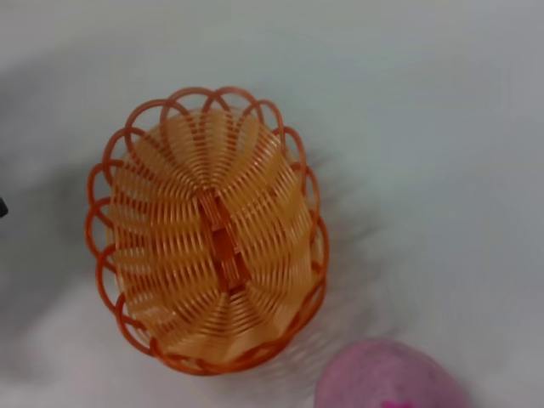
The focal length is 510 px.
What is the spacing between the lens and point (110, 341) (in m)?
0.29

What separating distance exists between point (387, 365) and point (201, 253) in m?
0.13

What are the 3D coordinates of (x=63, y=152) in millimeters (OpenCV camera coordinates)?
(-156, -38, 377)

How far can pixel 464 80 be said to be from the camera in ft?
1.14

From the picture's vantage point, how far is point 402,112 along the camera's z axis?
341 millimetres

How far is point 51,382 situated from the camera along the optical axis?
0.28m

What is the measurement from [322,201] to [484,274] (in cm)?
9.9

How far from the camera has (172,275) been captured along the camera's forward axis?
0.29m

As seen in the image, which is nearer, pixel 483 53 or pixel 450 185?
pixel 450 185

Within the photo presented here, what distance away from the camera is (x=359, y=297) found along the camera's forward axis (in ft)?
0.90

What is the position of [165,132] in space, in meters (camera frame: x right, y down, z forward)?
(-0.070, -0.046, 0.324)

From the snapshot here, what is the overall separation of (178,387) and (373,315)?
4.20 inches

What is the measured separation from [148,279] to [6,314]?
9.9 centimetres

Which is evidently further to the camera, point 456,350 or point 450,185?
point 450,185

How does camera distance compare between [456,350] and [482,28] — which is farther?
[482,28]

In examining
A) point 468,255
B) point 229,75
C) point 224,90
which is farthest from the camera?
point 229,75

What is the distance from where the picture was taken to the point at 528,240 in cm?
27.7

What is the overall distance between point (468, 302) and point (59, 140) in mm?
301

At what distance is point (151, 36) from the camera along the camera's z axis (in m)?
0.44

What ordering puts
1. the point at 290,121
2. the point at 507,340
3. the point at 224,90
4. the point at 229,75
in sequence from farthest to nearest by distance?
the point at 229,75
the point at 290,121
the point at 224,90
the point at 507,340

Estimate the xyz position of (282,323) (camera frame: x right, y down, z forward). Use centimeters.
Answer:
(0.2, 5.6, 24.5)

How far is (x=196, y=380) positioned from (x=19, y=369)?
0.340ft

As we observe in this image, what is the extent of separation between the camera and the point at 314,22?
0.41 meters
